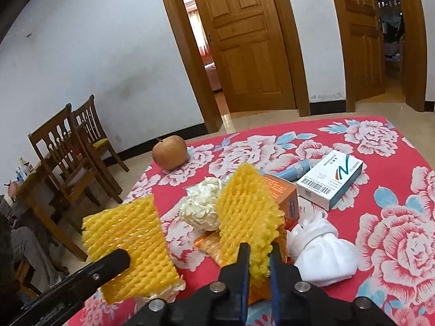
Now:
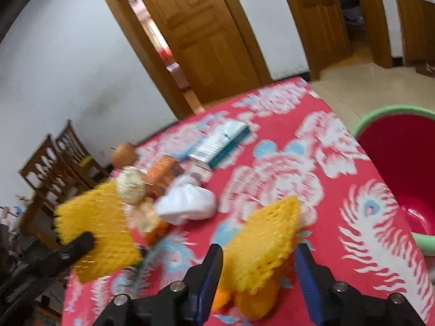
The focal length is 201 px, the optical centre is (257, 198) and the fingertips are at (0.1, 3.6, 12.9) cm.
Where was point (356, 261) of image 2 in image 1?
out of view
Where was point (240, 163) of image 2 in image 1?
[362, 209]
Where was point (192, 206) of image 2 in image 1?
[346, 268]
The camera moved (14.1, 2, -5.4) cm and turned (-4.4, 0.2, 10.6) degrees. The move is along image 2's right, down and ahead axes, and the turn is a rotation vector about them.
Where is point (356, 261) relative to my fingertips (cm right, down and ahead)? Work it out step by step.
Same point in image 1: out of view, so can't triangulate
Estimated depth ≈ 13.6 cm
Right of the camera ≈ 7.7 cm
Down from the camera ≈ 4.9 cm
From the fingertips = (right, down, depth) - fingertips = (7.7, 4.9, 13.6) - (0.1, 3.6, 12.9) = (7.6, 1.3, 0.7) cm
Would closing now pinch that exact spot? no
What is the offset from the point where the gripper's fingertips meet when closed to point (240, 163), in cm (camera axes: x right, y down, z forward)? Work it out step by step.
Same point in image 1: (362, 209)
Lens distortion: too large to triangulate
Estimated depth ≈ 25.9 cm
Right of the camera = (x - centre x) · depth / focal length = (240 - 257) · 25.9 / 201 = -2.2 cm
Down from the camera = (y - centre y) · depth / focal length = (163 - 198) · 25.9 / 201 = -4.5 cm
From the fingertips = (right, down, depth) - fingertips = (-2.2, -4.5, 25.9) - (0.1, 3.6, 12.9) = (-2.3, -8.1, 13.0) cm
Would closing now pinch that exact spot? no
